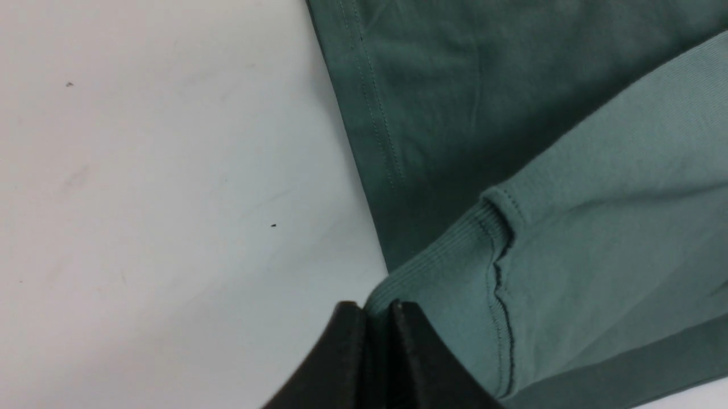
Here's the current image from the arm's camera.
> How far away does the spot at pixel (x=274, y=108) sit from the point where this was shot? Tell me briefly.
Seen from the camera, the spot at pixel (x=274, y=108) lies at a depth of 26.8 centimeters.
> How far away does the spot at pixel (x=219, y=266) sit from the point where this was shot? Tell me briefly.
Seen from the camera, the spot at pixel (x=219, y=266) lies at a depth of 27.2 centimeters.
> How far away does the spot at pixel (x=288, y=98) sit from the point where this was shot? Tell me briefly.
Seen from the camera, the spot at pixel (x=288, y=98) lies at a depth of 26.7 centimeters.
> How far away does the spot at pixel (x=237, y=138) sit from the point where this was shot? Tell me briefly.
Seen from the camera, the spot at pixel (x=237, y=138) lies at a depth of 26.8 centimeters.
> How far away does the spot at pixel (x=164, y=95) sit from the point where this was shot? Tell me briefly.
Seen from the camera, the spot at pixel (x=164, y=95) lies at a depth of 26.7 centimeters.
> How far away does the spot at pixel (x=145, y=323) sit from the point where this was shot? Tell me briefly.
Seen from the camera, the spot at pixel (x=145, y=323) lies at a depth of 27.3 centimeters.
